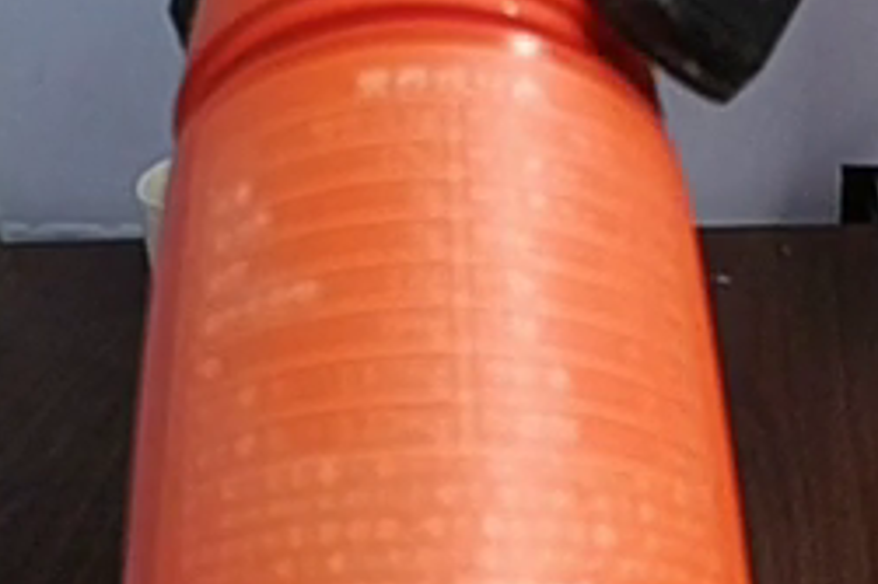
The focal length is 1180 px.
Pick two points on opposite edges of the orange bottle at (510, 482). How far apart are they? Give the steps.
Real span ≈ 4.6 cm
Edges: (134, 482), (732, 482)
Span in pixels = 732 - 134 = 598 px
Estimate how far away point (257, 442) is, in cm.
8.0
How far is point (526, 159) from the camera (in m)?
0.09
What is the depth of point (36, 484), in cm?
61.9
